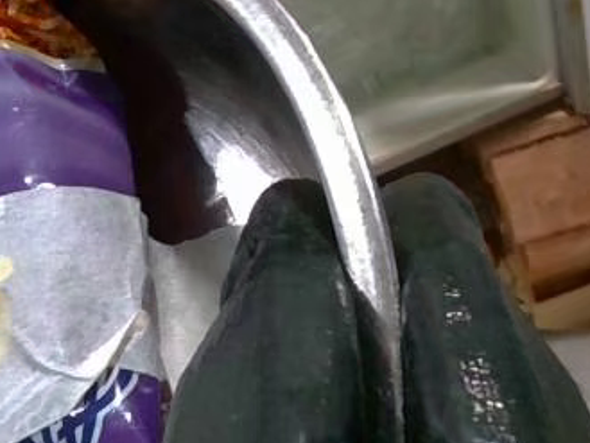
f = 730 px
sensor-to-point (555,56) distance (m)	0.80
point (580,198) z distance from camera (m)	0.79
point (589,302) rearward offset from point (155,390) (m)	0.77
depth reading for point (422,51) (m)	0.87
